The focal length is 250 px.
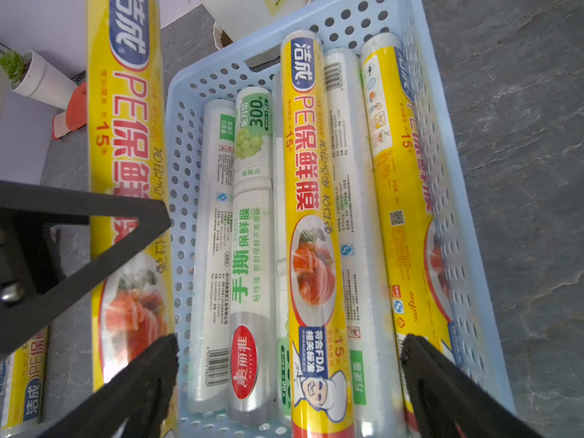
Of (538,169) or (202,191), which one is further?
(202,191)

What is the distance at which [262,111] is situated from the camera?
267 millimetres

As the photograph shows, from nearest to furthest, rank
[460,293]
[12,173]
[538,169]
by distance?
[460,293] → [538,169] → [12,173]

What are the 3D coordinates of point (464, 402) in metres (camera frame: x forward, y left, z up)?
(0.065, -0.044, -0.044)

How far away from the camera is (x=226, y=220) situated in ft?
0.851

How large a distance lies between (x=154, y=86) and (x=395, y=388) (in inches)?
9.31

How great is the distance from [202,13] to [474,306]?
0.543m

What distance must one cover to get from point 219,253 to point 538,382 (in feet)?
0.858

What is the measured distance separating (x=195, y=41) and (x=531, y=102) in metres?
0.463

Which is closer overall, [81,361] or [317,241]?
[317,241]

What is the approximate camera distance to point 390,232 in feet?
0.631

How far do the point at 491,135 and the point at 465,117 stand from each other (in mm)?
25

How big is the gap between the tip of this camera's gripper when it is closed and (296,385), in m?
0.076

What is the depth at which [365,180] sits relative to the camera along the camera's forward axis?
8.08 inches

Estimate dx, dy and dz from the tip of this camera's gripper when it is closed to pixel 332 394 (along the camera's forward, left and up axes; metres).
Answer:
(0.053, -0.025, -0.049)

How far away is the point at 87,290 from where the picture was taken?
0.312ft

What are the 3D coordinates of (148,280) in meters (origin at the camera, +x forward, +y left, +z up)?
(0.121, 0.072, -0.028)

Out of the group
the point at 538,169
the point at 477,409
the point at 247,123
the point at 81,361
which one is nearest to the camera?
the point at 477,409

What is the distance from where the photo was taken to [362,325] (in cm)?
17.7

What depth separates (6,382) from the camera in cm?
36.6

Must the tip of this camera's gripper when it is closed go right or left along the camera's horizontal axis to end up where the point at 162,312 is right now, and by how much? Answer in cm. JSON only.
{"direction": "left", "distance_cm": 6.5}

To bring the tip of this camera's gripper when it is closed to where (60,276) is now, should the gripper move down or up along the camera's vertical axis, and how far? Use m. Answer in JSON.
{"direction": "up", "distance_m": 0.027}

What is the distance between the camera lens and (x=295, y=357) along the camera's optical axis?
15.9 centimetres

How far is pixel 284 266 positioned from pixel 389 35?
21.7 centimetres

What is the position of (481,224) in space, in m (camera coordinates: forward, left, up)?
(0.201, -0.152, -0.004)

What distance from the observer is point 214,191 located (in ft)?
0.866
